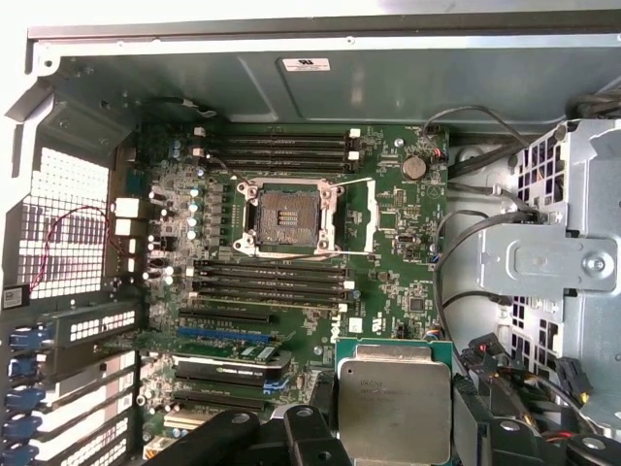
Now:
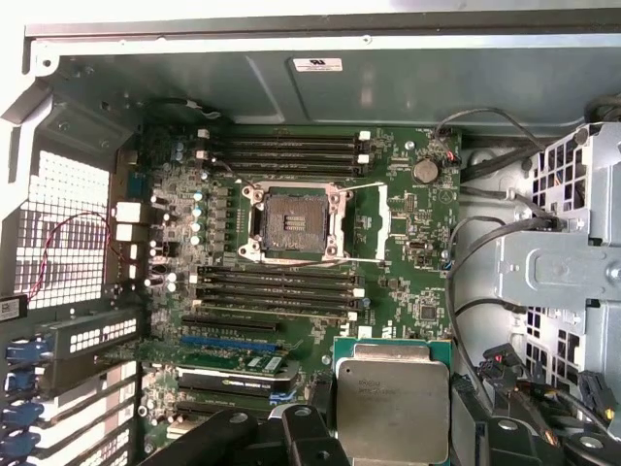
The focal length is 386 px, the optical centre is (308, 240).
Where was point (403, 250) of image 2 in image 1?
[392, 244]
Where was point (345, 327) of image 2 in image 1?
[337, 319]
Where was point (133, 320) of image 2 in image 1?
[132, 312]
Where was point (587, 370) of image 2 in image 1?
[564, 356]
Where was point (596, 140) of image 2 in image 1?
[573, 136]
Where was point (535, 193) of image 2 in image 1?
[520, 189]
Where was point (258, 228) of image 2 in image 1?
[252, 223]
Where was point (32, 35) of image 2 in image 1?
[34, 37]
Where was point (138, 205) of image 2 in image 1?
[136, 201]
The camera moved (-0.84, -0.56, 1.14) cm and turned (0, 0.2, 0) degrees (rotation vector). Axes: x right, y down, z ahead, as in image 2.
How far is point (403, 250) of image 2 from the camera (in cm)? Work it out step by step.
Match in image 1: (392, 244)
Lens distortion: small
Without the rotation = (392, 244) rotated by (0, -0.2, 0) degrees = (391, 244)
Parallax in x = 391 - 403 = -12 px
Pixels from centre = 391 - 308 = 83 px
Depth = (focal length × move right - pixels from centre × move ahead) / parallax = (386 × (-0.84) - 83 × 1.14) / (-12) = (-324.24 - 94.62) / (-12) = -418.86 / (-12) = 34.9 cm
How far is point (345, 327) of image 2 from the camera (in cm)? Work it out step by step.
Match in image 1: (337, 319)
Lens distortion: small
Without the rotation = (337, 319) rotated by (0, -0.2, 0) degrees = (336, 319)
Parallax in x = 336 - 345 = -9 px, too small to triangulate
Depth by eye ≈ 34.4 cm
